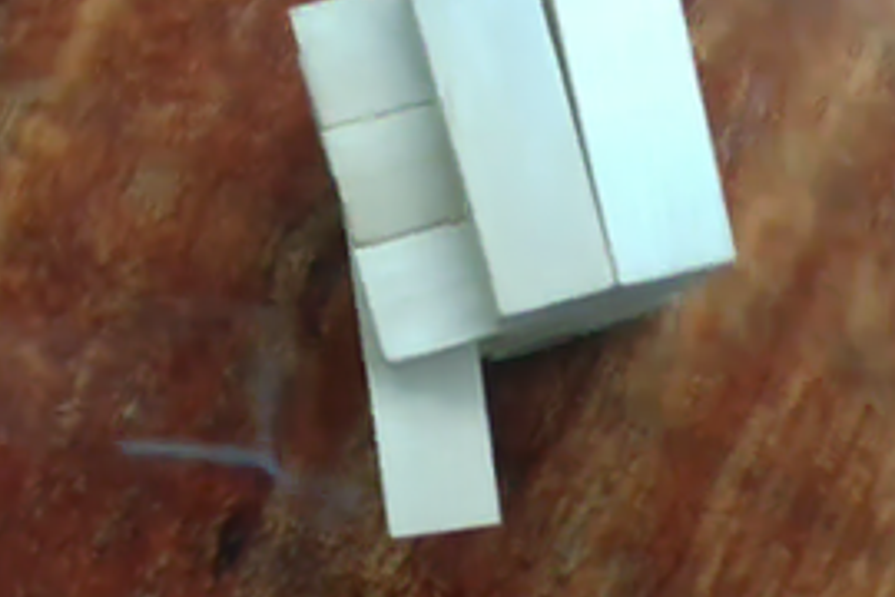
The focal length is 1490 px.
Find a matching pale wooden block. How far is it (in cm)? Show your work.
Pixel: (359, 48)
Edge pixels: (302, 71), (417, 39)
Size in the image = sqrt((417 - 302)**2 + (71 - 39)**2) = 119 px
Physical size ~ 2.5 cm
Distance from the camera = focal length * physical size / size in the image = 1490 * 2.5 / 119 = 31.3 cm
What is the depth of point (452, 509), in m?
0.33
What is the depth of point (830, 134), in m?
0.41
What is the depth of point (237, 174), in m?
0.40
